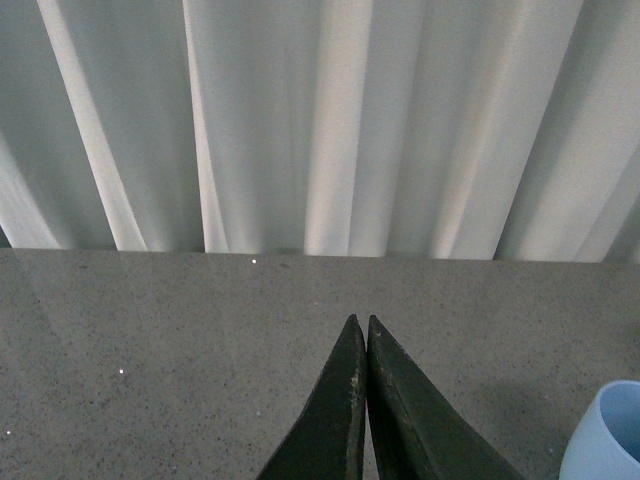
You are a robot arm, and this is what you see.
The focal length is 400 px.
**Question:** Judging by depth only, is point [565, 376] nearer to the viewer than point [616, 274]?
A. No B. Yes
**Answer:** B

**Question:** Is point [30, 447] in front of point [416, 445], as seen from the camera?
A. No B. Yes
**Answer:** A

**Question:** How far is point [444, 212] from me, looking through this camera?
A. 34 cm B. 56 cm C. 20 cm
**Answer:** B

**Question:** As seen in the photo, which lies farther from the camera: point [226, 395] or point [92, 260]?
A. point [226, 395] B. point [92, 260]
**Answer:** B

